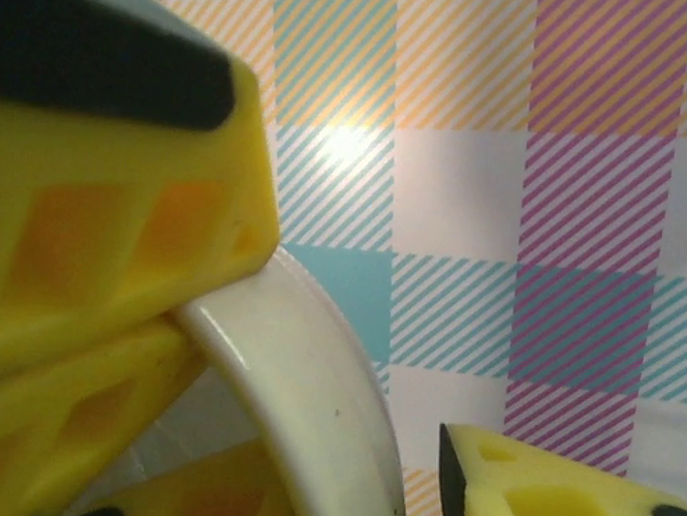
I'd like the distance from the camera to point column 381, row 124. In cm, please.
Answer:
About 37.2 cm.
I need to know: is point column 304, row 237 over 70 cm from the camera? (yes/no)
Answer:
No.
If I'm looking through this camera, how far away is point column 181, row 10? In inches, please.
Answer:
About 15.5 in.
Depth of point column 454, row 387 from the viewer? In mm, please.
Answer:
About 407 mm.
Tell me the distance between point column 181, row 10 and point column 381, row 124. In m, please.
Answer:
About 0.168 m.
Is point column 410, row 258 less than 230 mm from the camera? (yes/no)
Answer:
No.
